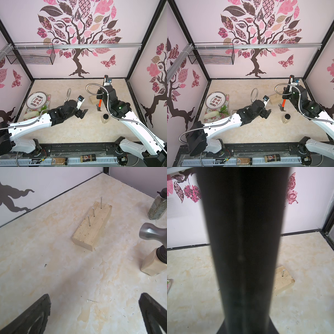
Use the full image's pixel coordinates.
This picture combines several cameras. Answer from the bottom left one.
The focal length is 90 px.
Q1. Can you tell how far point (128, 283) is from the camera? [mm]
A1. 274 millimetres

Q2. Can you tell how far point (118, 248) is from the camera? [mm]
A2. 332 millimetres

Q3. Can you tell how far the wooden block near (93, 227) is from the camera? [mm]
A3. 340 millimetres

Q4. Can you tell how far point (61, 215) is from the camera? [mm]
A4. 446 millimetres

Q5. Can you tell how far point (118, 208) is from the camera? [mm]
A5. 427 millimetres

Q6. Can you tell how far point (23, 261) is from the camera? [mm]
A6. 360 millimetres

Q7. Farther one, point (41, 211) or point (149, 217)?
A7. point (41, 211)

Q8. What distance is there between the wooden block near (93, 227) and point (23, 261)? [mm]
A8. 277 millimetres

